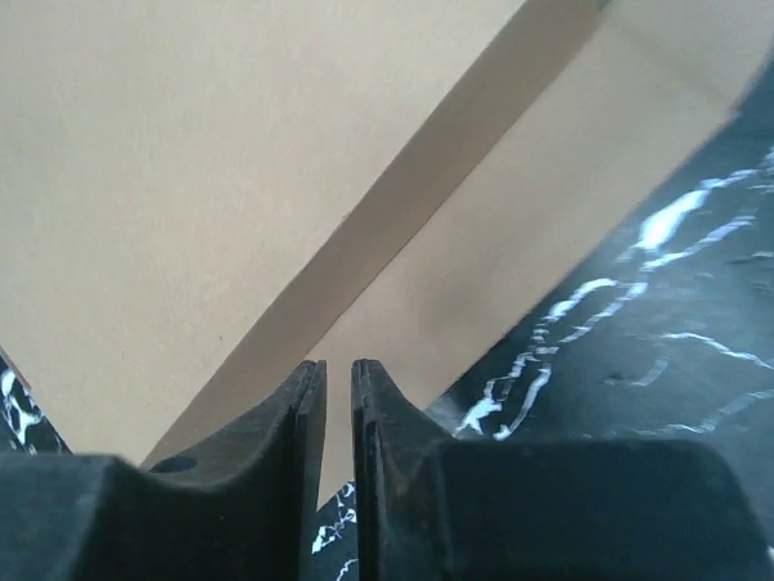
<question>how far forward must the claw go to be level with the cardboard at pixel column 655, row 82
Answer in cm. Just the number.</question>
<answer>9.3</answer>
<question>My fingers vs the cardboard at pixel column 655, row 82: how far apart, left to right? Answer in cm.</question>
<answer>right: 11.4</answer>
